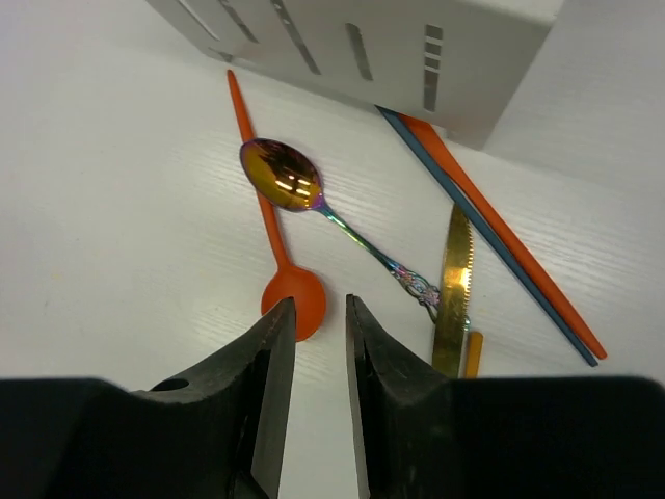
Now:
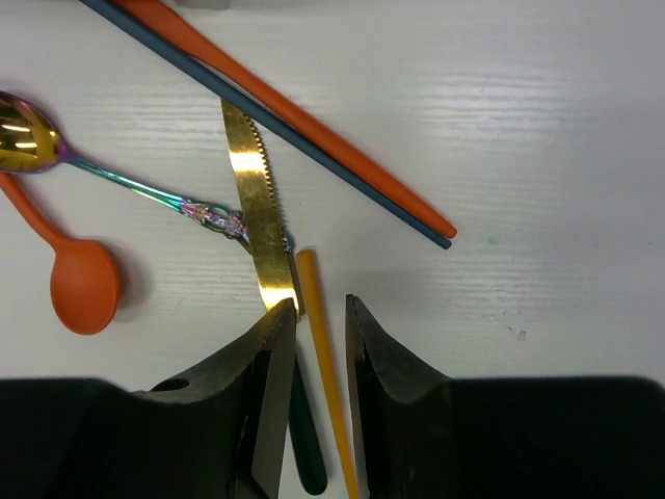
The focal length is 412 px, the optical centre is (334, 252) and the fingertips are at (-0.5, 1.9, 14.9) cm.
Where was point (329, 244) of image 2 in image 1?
[498, 334]
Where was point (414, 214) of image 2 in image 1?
[574, 331]
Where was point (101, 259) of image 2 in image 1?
[316, 288]
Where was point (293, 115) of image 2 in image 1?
[505, 233]
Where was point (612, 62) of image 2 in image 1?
out of view
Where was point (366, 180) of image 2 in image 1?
[545, 294]
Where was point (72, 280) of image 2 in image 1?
[284, 294]
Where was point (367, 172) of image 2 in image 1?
[549, 289]
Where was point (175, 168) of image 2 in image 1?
[398, 241]
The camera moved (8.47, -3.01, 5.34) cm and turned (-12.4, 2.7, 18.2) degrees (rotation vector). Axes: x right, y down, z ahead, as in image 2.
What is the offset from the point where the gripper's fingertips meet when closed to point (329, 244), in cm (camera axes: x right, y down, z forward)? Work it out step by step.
Match in image 1: (498, 334)
Lens distortion: small
With the camera's turn undone = (498, 334) rotated by (12.4, -2.7, -18.2) degrees = (478, 194)
Parallax in x = 478 − 329 = 149 px
Pixels from centre = 478 − 334 = 144 px
Depth = (focal length × move right − pixels from centre × move ahead) ÷ parallax = (412 × 8.47 − 144 × 5.34) ÷ 149 = (3489.64 − 768.96) ÷ 149 = 2720.68 ÷ 149 = 18.3 cm
Right of the camera = (x − centre x) × depth ÷ focal length = (329 − 334) × 18.3 ÷ 412 = -0.2 cm
Down from the camera = (y − centre y) × depth ÷ focal length = (244 − 252) × 18.3 ÷ 412 = -0.4 cm
From the fingertips = (right, down, depth) − fingertips = (-0.2, -0.4, 18.3) − (-0.5, 1.9, 14.9) = (0.3, -2.3, 3.4) cm
Would closing now pinch that exact spot? no
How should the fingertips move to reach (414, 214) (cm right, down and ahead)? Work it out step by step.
Match in image 1: (574, 331)
Lens distortion: small
With the camera's turn undone = (574, 331) rotated by (12.4, -2.7, -18.2) degrees = (548, 168)
Parallax in x = 548 − 414 = 134 px
Pixels from centre = 548 − 334 = 214 px
Depth = (focal length × move right − pixels from centre × move ahead) ÷ parallax = (412 × 8.47 − 214 × 5.34) ÷ 134 = (3489.64 − 1142.76) ÷ 134 = 2346.88 ÷ 134 = 17.5 cm
Right of the camera = (x − centre x) × depth ÷ focal length = (414 − 334) × 17.5 ÷ 412 = 3.4 cm
Down from the camera = (y − centre y) × depth ÷ focal length = (214 − 252) × 17.5 ÷ 412 = -1.6 cm
From the fingertips = (right, down, depth) − fingertips = (3.4, -1.6, 17.5) − (-0.5, 1.9, 14.9) = (3.9, -3.5, 2.6) cm
Would closing now pinch that exact spot? no
